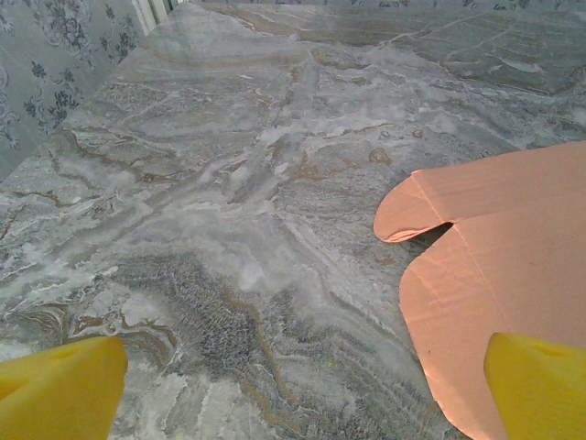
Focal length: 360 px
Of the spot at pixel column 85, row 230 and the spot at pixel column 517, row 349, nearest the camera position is the spot at pixel column 517, row 349.
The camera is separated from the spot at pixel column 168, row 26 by 36.3 cm.
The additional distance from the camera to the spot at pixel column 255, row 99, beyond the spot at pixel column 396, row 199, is 7.6 cm.
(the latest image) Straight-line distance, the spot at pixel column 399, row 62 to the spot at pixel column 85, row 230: 25.8 cm.
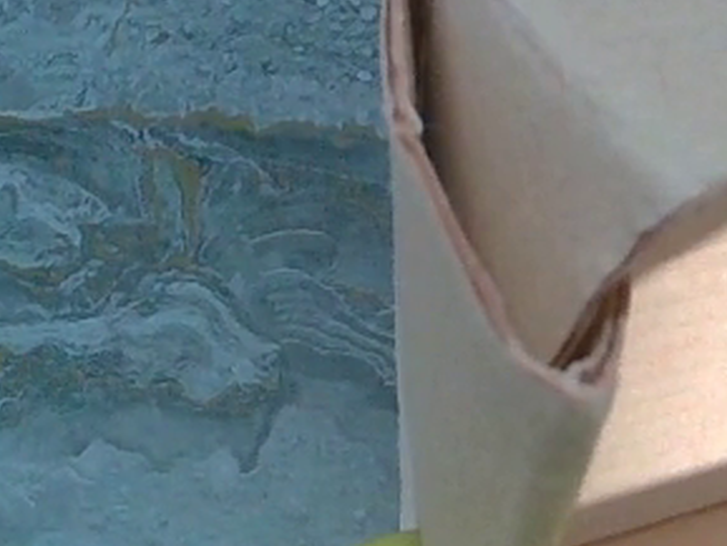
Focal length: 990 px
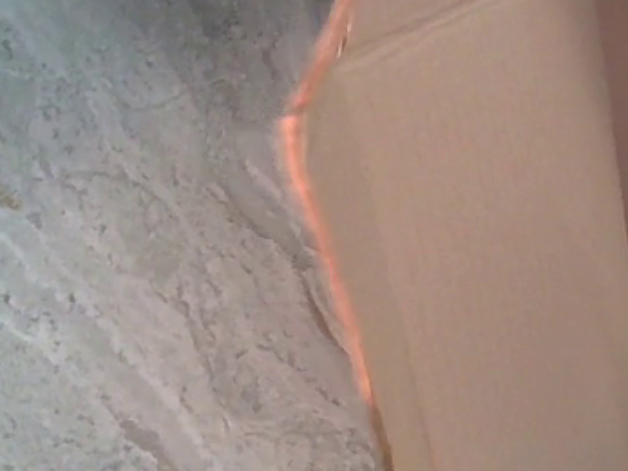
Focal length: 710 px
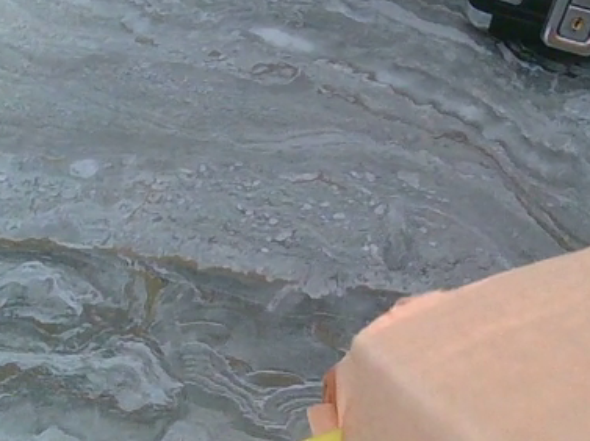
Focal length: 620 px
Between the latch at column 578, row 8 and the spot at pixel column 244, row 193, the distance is 16.7 cm.
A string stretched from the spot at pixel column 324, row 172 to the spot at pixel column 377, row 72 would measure 6.9 cm.
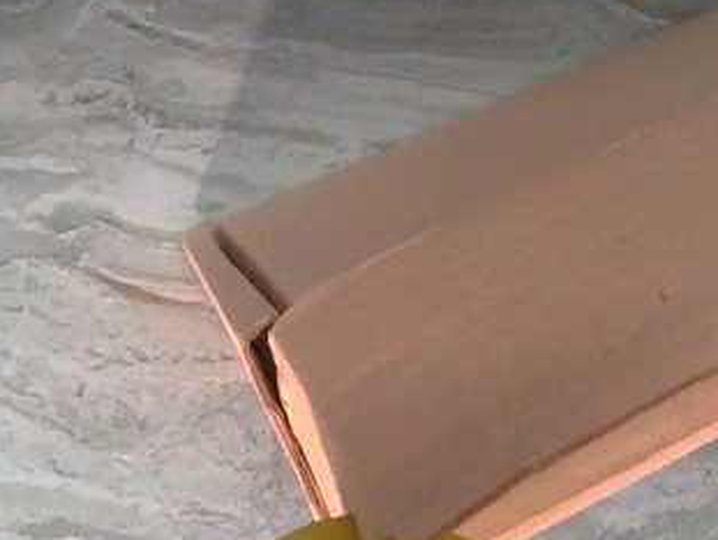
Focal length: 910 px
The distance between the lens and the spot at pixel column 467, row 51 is 20.9 cm.
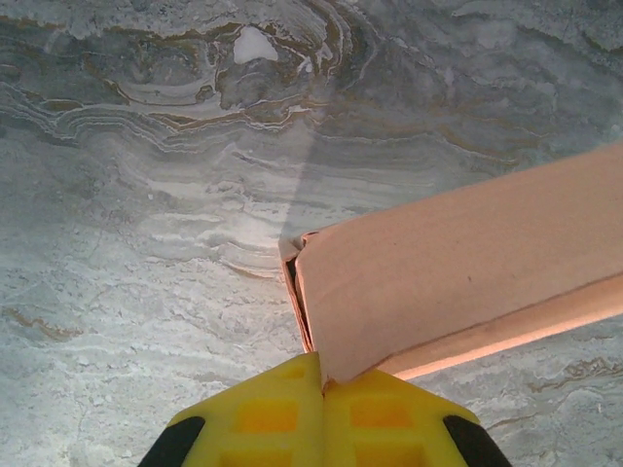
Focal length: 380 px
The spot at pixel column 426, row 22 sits 20.2 cm from the camera.
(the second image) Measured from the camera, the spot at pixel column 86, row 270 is 19.2 cm away.
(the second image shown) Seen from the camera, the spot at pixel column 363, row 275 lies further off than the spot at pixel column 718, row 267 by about 8.3 cm.
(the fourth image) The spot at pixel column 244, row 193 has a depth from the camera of 23.7 cm.
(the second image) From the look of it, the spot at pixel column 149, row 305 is 19.0 cm from the camera.
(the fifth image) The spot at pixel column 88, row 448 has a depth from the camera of 20.2 cm.
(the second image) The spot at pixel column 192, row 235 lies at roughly 19.2 cm from the camera.
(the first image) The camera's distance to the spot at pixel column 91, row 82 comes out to 34.8 cm.
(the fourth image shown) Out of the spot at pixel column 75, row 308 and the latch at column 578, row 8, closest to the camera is the spot at pixel column 75, row 308.
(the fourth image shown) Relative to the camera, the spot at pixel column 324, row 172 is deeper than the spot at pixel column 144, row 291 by 3.5 cm.
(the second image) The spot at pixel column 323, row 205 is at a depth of 19.2 cm.
